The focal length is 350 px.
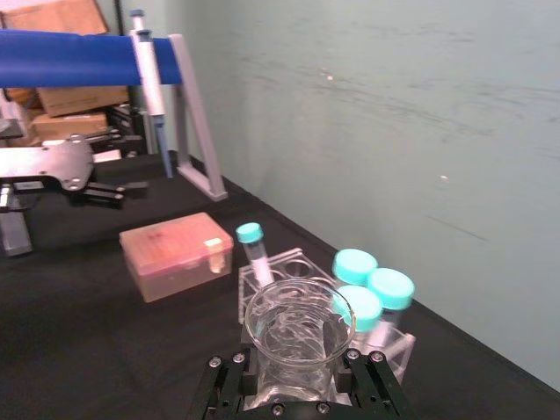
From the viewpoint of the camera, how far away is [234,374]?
0.406ft

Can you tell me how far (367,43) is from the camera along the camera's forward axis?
69.3 centimetres

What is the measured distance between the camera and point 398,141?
2.269 ft

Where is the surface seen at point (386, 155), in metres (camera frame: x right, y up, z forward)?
(0.222, 0.113, 0.723)

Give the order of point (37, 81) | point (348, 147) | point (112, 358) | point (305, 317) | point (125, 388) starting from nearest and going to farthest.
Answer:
point (305, 317) < point (125, 388) < point (112, 358) < point (37, 81) < point (348, 147)

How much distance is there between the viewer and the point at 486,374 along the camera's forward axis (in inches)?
13.07

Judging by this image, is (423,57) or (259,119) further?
(259,119)

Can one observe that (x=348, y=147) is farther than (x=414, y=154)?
Yes

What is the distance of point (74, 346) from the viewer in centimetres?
33.6

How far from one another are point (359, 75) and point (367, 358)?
696mm

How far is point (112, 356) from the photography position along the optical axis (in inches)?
12.96

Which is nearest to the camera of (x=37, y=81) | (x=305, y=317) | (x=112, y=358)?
(x=305, y=317)

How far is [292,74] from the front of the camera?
0.88m

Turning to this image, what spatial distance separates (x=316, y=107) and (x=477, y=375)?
666 mm

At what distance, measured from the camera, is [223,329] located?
0.37m

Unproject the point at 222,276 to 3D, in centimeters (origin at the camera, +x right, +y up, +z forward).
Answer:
(-7.3, -8.5, 44.5)

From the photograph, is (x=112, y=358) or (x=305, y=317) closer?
(x=305, y=317)

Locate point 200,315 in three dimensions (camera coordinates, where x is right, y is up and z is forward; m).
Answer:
(-0.089, -0.117, 0.384)

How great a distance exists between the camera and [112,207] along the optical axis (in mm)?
341

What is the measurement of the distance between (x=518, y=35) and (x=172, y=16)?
120.6 cm

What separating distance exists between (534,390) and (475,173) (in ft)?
1.21

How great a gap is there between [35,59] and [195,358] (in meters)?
0.41

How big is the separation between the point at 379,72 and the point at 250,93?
465 mm
